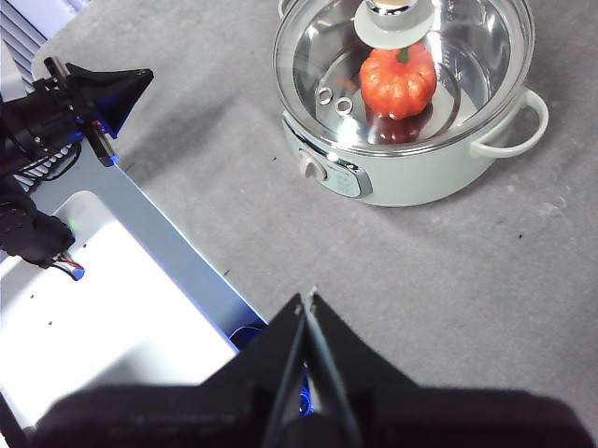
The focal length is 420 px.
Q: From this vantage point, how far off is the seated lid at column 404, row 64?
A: 42.5cm
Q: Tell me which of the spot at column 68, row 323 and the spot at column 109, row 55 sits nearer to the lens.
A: The spot at column 68, row 323
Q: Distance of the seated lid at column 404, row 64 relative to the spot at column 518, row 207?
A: 19.4cm
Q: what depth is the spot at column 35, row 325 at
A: 52.4cm
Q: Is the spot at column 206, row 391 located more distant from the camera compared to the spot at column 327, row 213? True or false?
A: False
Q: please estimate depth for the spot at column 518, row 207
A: 45.3cm
